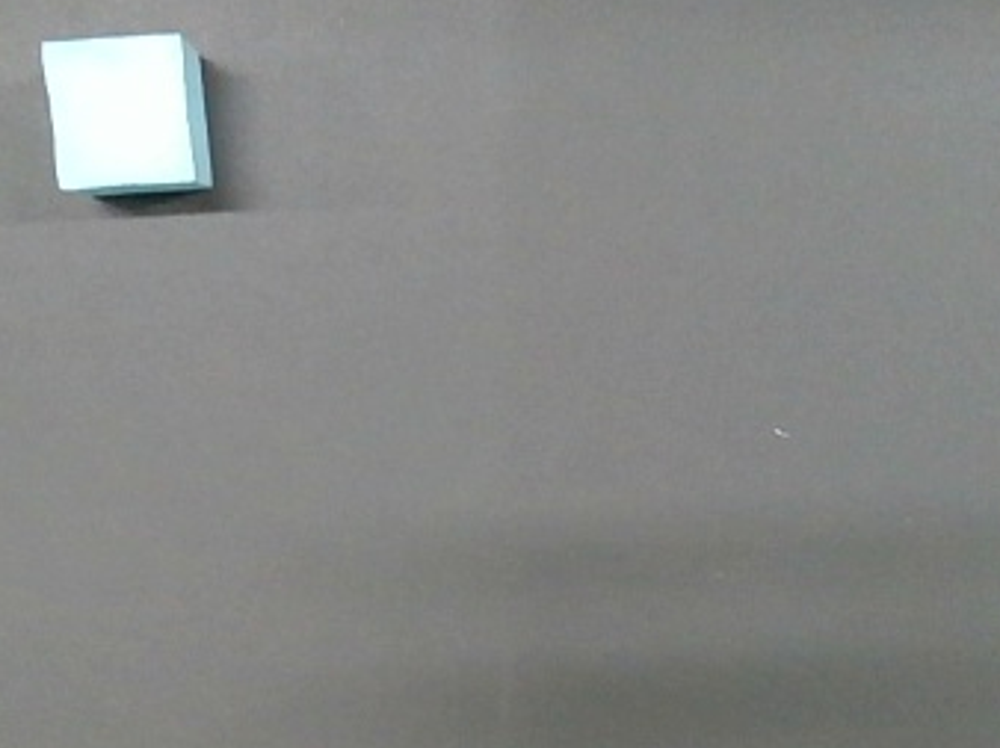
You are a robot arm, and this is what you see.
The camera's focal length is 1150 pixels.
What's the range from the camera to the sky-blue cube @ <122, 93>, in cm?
About 48.3 centimetres
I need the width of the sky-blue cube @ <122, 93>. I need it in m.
About 0.062 metres
